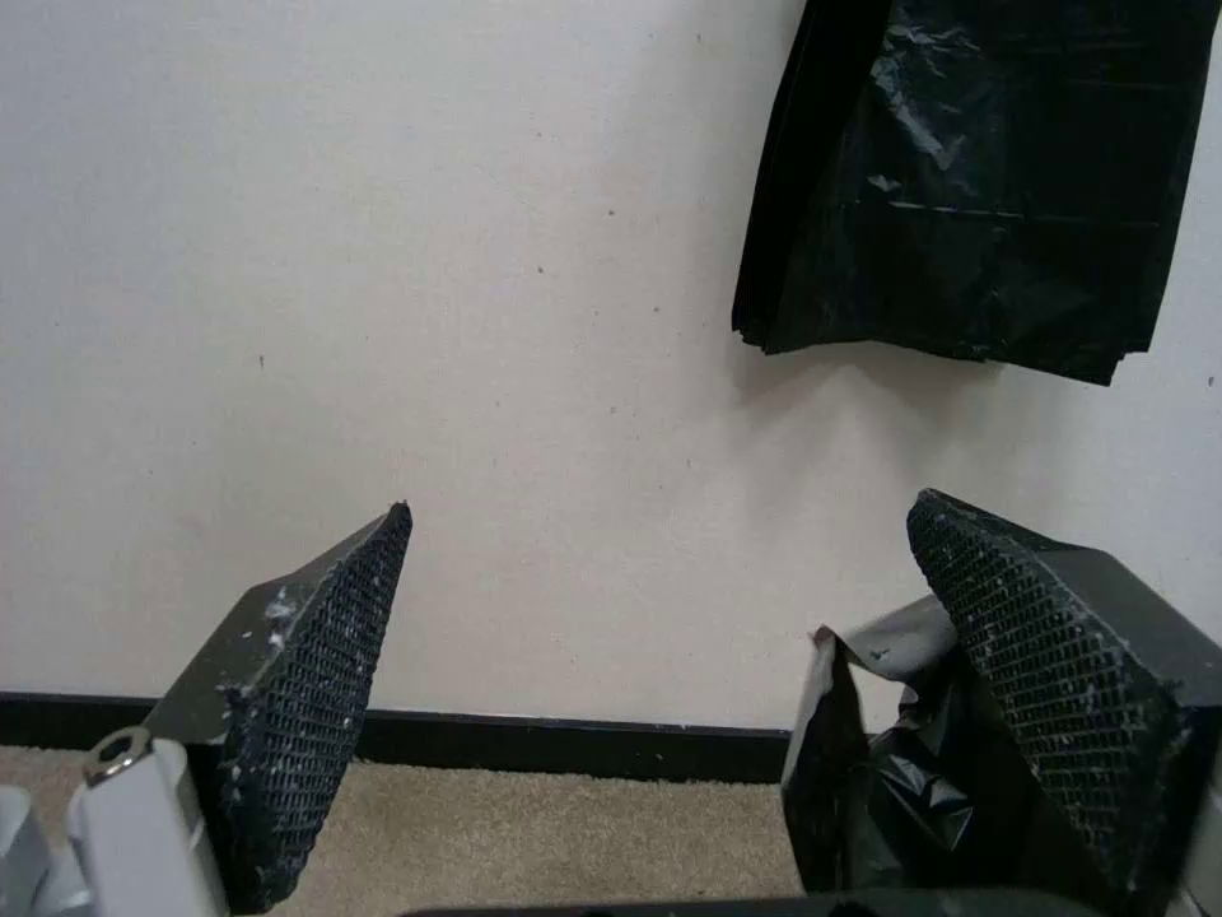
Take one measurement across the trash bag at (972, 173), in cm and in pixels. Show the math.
Physical size ≈ 29.1 cm
Endpoints: (763, 154), (1182, 194)
Size in the image = √((1182 - 763)² + (194 - 154)²) = 421 px
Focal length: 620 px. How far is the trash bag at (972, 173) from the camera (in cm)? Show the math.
Distance = focal length · physical size / size in the image = 620 · 29.1 / 421 = 42.9 cm
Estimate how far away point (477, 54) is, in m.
0.498
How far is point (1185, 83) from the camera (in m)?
0.416
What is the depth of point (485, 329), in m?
0.562
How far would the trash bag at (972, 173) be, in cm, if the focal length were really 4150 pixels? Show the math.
Distance = focal length · physical size / size in the image = 4150 · 29.1 / 421 = 286.9 cm
